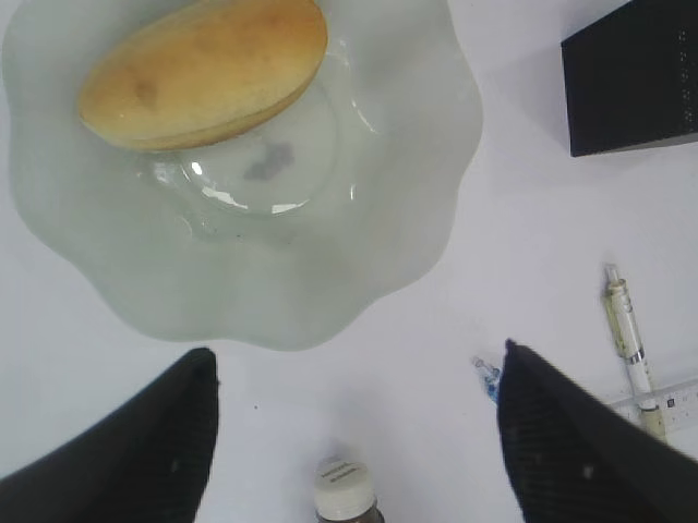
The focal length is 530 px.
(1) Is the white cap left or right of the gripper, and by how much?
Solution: left: 0.006 m
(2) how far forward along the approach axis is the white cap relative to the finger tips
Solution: 0.111 m
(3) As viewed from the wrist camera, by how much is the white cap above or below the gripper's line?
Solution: down: 0.148 m
